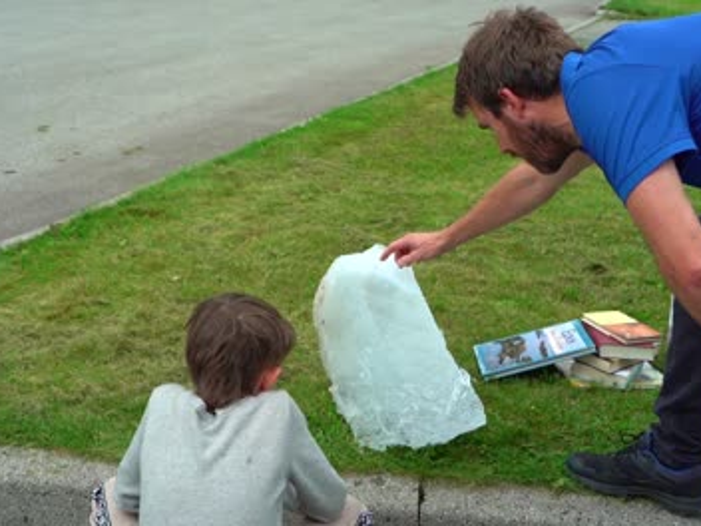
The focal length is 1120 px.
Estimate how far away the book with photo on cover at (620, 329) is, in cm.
390.3
